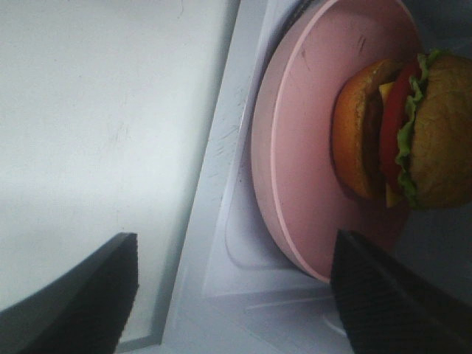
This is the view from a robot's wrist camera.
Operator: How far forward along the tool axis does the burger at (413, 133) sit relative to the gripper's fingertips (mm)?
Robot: 115 millimetres
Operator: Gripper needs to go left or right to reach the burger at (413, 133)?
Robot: Right
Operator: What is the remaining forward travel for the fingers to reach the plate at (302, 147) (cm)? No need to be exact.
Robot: 15 centimetres
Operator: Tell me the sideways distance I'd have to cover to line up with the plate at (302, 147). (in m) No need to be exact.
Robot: Right 0.05 metres
